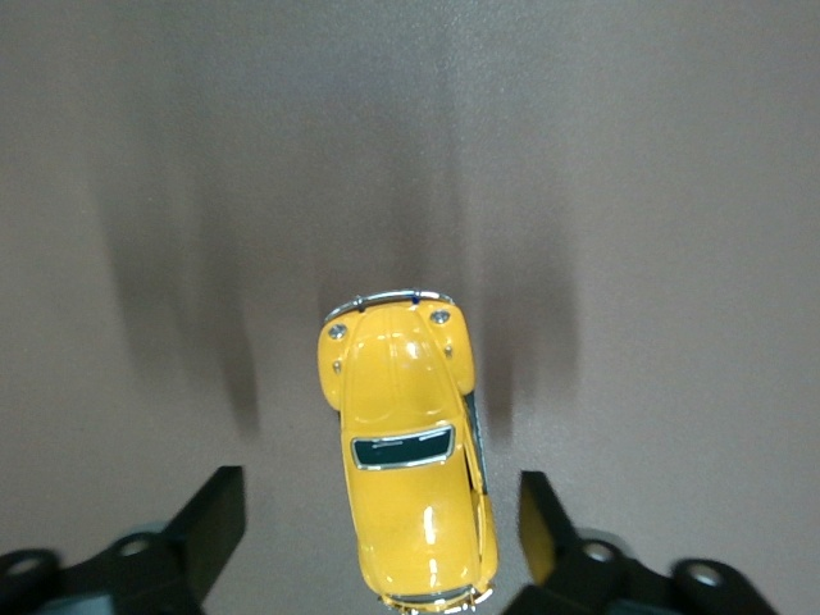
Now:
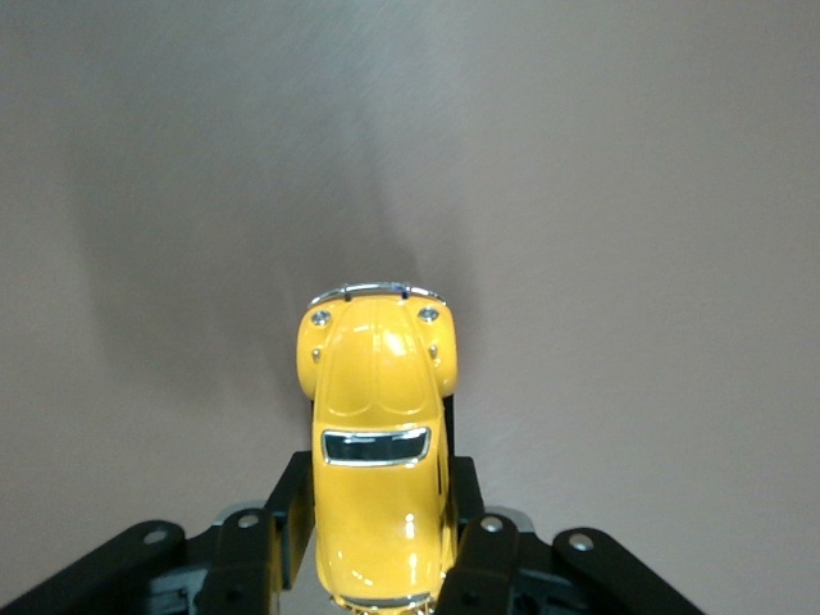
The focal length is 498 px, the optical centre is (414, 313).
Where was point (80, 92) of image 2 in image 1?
out of view
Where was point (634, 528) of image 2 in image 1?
[804, 502]
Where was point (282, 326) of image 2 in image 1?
[423, 219]
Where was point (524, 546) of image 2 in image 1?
on the gripper
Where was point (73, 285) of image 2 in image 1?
[195, 150]
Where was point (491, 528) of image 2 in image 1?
on the gripper
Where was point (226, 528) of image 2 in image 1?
on the gripper
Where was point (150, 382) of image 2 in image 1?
[270, 270]
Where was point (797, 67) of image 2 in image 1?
out of view
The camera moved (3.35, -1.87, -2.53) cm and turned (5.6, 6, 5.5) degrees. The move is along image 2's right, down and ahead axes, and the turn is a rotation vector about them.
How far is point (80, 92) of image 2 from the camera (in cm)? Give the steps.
Match in image 1: out of view, so can't triangulate
Estimated depth ≈ 17.3 cm
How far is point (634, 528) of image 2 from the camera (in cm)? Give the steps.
Match in image 1: (804, 502)
Lens distortion: small
Corrected for the turn = (804, 502) rotated by (-5.6, -6, -5.5) degrees = (756, 508)
Parallax in x = 756 − 634 = 122 px
Pixels from centre = 756 − 414 = 342 px
Depth = (focal length × move right − pixels from centre × move ahead) / parallax = (498 × 3.35 − 342 × (-2.53)) / 122 = (1668.3 − (-865.26)) / 122 = 2533.56 / 122 = 20.8 cm
